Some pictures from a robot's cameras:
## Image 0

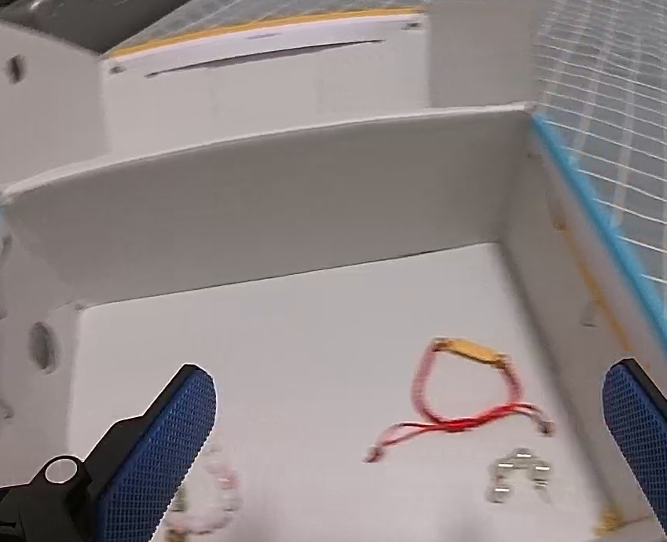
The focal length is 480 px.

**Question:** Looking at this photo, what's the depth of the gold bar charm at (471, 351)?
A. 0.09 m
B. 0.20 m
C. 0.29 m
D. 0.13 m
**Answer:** C

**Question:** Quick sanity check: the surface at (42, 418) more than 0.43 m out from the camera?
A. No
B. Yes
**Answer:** A

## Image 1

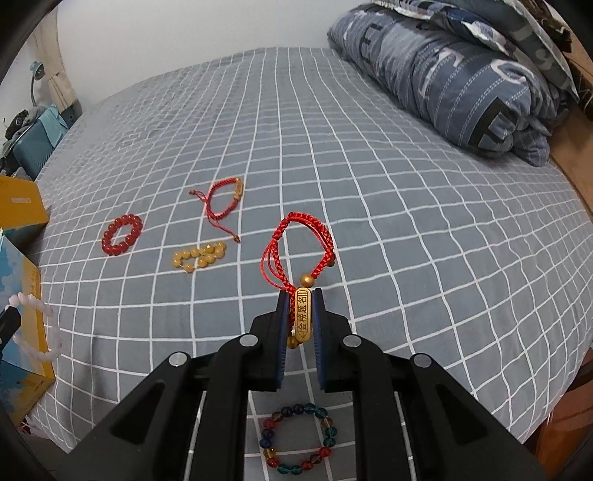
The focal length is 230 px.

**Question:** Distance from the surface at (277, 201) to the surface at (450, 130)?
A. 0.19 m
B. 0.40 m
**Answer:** B

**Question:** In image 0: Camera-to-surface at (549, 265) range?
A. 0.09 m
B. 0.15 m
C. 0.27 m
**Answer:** C

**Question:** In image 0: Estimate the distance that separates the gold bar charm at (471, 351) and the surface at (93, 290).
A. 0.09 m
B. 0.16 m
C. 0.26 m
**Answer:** C

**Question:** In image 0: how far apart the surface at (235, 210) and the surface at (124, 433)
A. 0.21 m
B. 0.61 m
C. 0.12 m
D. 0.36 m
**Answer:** A

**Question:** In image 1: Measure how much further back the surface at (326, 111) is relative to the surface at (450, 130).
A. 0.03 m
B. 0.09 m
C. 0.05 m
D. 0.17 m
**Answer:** B

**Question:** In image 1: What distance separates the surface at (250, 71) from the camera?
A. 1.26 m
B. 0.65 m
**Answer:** B

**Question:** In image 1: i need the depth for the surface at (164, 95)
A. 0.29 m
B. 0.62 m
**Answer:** B

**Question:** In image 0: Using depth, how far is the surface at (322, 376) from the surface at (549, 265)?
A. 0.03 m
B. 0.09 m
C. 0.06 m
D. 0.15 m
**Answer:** D

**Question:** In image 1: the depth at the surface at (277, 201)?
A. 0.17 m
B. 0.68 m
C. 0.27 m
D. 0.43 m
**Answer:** C

